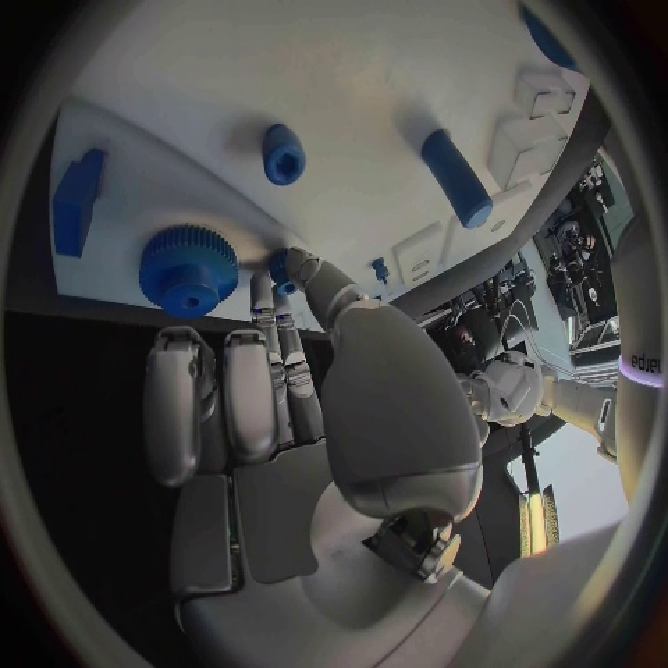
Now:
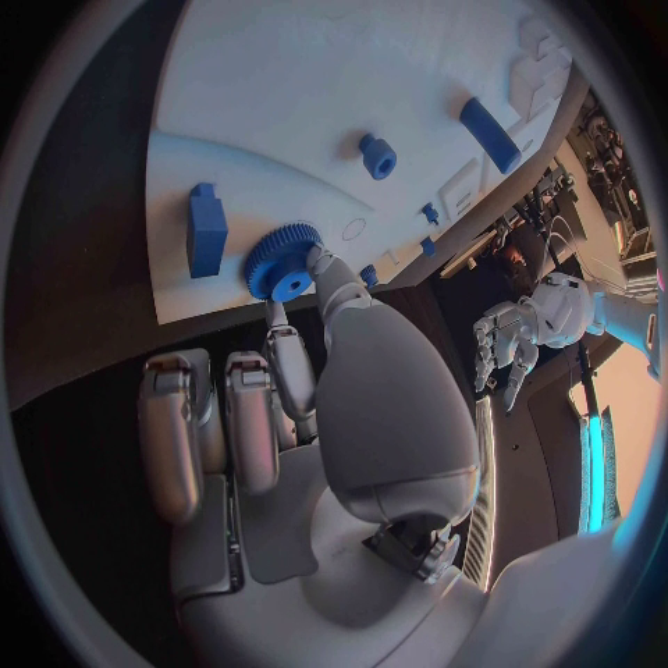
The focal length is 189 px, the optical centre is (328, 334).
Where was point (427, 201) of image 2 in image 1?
[379, 255]
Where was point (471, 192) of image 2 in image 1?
[429, 260]
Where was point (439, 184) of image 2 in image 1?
[393, 240]
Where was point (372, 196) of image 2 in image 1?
[301, 224]
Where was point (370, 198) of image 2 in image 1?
[299, 225]
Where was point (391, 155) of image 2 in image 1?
[296, 151]
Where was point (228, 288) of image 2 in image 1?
[128, 281]
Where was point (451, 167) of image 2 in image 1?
[410, 223]
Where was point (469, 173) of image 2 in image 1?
[430, 236]
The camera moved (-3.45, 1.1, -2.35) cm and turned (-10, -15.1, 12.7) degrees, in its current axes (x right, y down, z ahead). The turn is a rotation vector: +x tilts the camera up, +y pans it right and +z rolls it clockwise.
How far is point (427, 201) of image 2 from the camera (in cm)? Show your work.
Match in image 1: (379, 255)
Lens distortion: too large to triangulate
Depth ≈ 16.7 cm
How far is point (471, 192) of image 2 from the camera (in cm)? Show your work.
Match in image 1: (429, 260)
Lens distortion: too large to triangulate
Depth ≈ 17.3 cm
